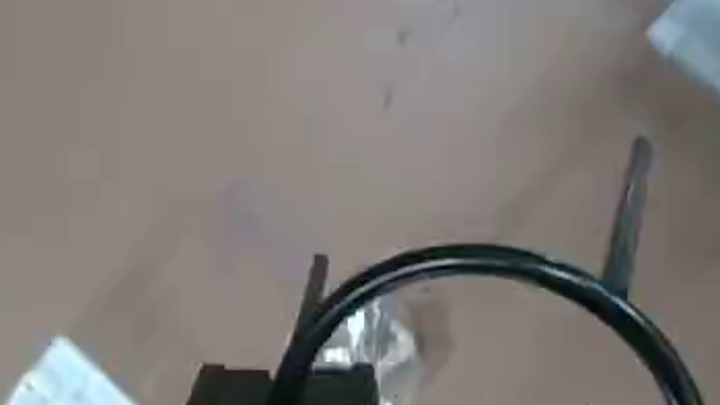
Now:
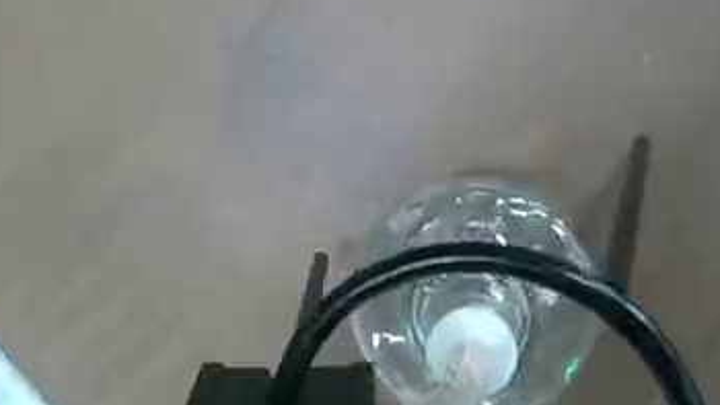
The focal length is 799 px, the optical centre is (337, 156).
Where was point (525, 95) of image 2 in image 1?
[386, 227]
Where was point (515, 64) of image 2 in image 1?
[377, 209]
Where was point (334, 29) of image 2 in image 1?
[270, 192]
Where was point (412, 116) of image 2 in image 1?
[322, 241]
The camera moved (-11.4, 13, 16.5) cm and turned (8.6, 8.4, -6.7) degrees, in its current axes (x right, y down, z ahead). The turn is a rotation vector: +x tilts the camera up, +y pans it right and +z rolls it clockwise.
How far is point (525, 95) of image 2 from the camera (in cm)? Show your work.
Match in image 1: (386, 227)
Lens distortion: small
Corrected for the turn = (386, 227) rotated by (-8.6, -8.4, 6.7) degrees = (252, 349)
Disparity in x = 252 - 525 = -273 px
Pixels from centre = 252 - 337 = -85 px
Depth = (focal length · move right - pixels from centre · move ahead) / disparity = (799 · (-11.4) - (-85) · 16.5) / (-273) = (-9108.6 - (-1402.5)) / (-273) = -7706.1 / (-273) = 28.2 cm
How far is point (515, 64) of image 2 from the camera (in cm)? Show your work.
Match in image 1: (377, 209)
Lens distortion: small
Corrected for the turn = (377, 209) rotated by (-8.6, -8.4, 6.7) degrees = (245, 330)
Disparity in x = 245 - 515 = -270 px
Pixels from centre = 245 - 337 = -92 px
Depth = (focal length · move right - pixels from centre · move ahead) / disparity = (799 · (-11.4) - (-92) · 16.5) / (-270) = (-9108.6 - (-1518)) / (-270) = -7590.6 / (-270) = 28.1 cm
